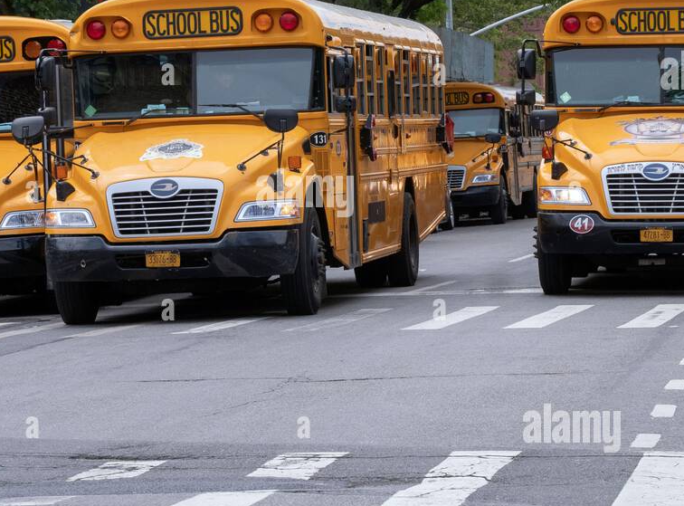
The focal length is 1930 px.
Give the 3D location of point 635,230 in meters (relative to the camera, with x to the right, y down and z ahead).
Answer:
(2.94, -0.23, 19.39)

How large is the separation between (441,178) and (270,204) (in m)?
8.23

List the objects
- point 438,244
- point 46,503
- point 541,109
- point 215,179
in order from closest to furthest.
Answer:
point 46,503 < point 215,179 < point 541,109 < point 438,244

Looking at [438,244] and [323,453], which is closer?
[323,453]

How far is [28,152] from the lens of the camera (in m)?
20.3

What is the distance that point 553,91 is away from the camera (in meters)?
21.0

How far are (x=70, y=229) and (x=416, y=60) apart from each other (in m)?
7.43

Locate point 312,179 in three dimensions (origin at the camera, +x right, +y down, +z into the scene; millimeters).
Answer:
(-279, -695, 18274)

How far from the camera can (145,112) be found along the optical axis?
18.8m

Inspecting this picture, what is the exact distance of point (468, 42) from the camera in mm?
60592

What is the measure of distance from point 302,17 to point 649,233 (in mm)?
4088

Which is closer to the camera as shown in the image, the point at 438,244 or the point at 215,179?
the point at 215,179

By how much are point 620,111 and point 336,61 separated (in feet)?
12.3

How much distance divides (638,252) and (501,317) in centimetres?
234

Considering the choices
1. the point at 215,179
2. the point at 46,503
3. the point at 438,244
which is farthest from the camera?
the point at 438,244

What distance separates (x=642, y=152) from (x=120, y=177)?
17.7 feet

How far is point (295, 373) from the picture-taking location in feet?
44.0

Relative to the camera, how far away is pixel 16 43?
835 inches

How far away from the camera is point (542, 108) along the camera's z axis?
20.9 m

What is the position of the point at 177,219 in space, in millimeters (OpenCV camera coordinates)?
(-1496, -305, 17535)

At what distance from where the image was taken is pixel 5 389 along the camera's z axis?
1304 centimetres

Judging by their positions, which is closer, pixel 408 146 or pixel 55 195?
pixel 55 195

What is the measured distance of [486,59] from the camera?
66112 mm
